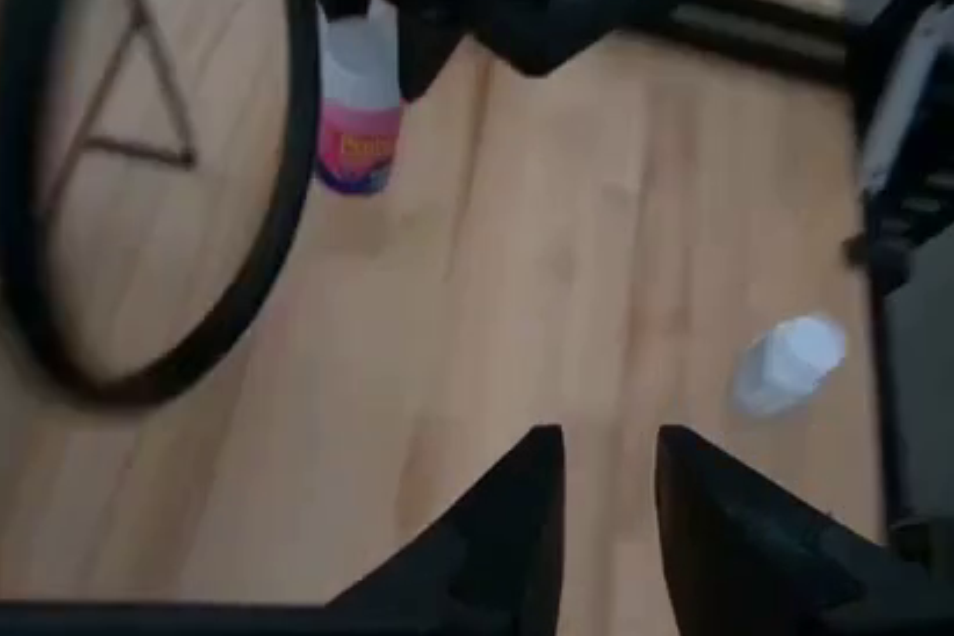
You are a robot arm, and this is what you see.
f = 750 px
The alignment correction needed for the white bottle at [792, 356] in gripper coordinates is 14.1cm right and 12.0cm down.
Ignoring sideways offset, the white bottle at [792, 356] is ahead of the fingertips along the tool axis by 34.9cm.
